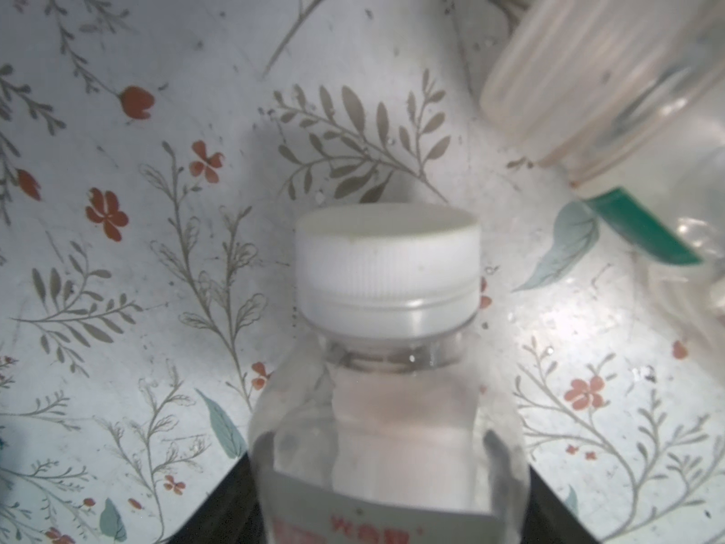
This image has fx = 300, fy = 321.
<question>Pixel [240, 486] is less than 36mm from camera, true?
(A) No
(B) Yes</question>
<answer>A</answer>
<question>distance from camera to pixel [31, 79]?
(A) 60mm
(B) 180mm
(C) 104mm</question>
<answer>C</answer>
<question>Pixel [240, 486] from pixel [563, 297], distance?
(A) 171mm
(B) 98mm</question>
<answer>B</answer>
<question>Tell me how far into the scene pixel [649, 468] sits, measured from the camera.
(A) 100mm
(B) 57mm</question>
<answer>A</answer>
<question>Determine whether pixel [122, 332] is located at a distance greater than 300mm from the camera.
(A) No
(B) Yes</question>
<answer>A</answer>
